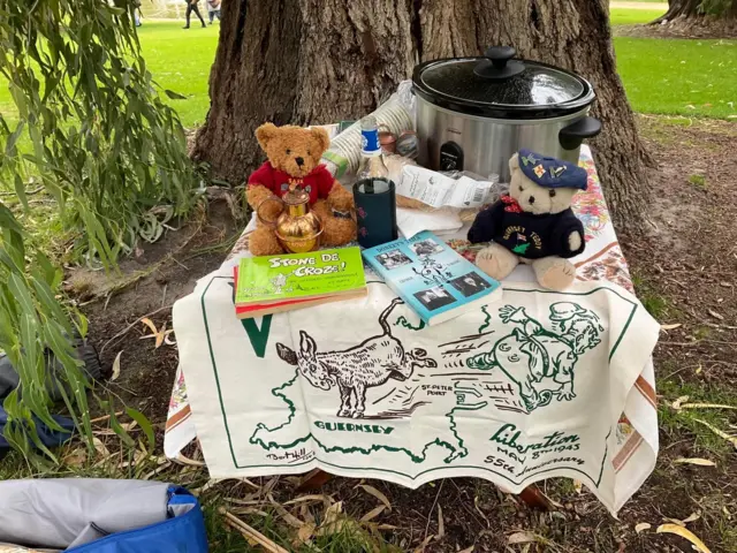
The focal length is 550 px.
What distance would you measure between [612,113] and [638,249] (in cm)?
60

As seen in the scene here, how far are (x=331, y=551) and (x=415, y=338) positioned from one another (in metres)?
0.70

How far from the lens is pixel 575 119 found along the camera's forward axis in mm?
1193

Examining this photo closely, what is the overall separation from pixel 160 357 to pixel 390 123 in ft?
4.09

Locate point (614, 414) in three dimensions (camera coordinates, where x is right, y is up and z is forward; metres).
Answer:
(0.45, -0.25, 1.01)

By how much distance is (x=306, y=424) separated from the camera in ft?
3.96

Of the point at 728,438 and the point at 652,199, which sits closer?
the point at 728,438

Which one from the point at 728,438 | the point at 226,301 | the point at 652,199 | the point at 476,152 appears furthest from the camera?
the point at 652,199

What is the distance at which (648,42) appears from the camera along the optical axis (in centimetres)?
809

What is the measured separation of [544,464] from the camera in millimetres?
1208

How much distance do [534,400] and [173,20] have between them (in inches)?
853

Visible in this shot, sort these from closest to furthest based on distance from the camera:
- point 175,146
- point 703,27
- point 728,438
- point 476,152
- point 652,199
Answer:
1. point 476,152
2. point 728,438
3. point 175,146
4. point 652,199
5. point 703,27

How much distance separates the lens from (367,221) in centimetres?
114

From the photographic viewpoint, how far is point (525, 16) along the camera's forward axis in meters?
1.95

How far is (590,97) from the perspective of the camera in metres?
1.22

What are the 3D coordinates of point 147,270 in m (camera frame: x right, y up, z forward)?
(-0.96, 0.03, 2.38)

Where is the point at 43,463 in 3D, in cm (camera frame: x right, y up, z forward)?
(-97, -56, 163)

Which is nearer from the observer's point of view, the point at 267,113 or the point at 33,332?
the point at 33,332

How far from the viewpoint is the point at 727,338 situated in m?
2.03

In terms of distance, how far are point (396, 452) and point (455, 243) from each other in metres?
0.48

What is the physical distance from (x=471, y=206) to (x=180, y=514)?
3.16 ft

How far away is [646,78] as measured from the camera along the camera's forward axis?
225 inches

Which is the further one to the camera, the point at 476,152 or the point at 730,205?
the point at 730,205
